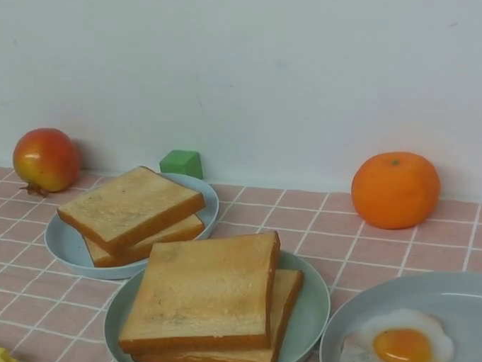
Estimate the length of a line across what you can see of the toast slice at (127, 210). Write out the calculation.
Actual size ≈ 11.4 cm
Opposite edges: (81, 235), (178, 184)
Apparent size = √((178 − 81)² + (235 − 184)²) = 110 px
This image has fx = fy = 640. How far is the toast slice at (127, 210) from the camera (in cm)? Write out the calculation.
Distance = focal length × actual size / apparent size = 640 × 11.4 / 110 = 66.3 cm
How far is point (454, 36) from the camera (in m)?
0.537
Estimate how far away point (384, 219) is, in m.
0.588
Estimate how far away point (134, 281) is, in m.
0.580
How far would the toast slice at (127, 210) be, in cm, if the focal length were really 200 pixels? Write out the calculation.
Distance = focal length × actual size / apparent size = 200 × 11.4 / 110 = 20.7 cm
